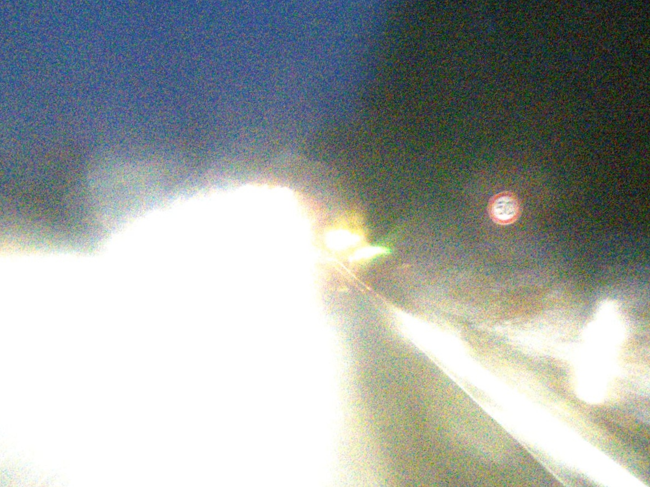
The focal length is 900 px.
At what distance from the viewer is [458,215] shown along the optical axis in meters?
17.3

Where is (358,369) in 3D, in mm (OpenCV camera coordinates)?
(432, 1558, 11734)

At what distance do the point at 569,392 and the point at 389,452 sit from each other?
118 inches

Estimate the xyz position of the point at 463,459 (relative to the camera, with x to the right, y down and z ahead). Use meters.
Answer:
(1.04, 1.54, 6.77)

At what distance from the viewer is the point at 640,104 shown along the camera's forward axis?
1762 centimetres

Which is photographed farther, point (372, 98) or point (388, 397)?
point (372, 98)

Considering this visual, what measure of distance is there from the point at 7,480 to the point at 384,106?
39.6 meters

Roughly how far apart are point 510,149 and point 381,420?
2362 centimetres

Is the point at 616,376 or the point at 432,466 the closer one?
the point at 432,466

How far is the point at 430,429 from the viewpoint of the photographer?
784 cm

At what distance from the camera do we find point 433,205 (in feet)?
56.8

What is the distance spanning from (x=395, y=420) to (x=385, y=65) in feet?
150

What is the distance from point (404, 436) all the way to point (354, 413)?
1.09m

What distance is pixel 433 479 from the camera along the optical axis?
20.3ft

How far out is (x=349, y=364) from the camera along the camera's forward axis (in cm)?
1246

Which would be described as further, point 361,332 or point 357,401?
point 361,332

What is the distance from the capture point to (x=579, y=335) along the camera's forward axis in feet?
29.6

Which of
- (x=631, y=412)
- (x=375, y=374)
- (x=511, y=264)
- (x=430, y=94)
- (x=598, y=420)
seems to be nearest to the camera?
(x=598, y=420)

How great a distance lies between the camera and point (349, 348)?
14.2 metres

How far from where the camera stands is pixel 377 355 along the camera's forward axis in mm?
13497

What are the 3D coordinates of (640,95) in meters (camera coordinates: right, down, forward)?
(6.24, -2.79, 17.93)

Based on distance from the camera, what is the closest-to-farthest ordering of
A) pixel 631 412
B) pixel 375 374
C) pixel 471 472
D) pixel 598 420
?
1. pixel 471 472
2. pixel 598 420
3. pixel 631 412
4. pixel 375 374

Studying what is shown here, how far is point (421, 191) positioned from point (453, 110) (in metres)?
1.59
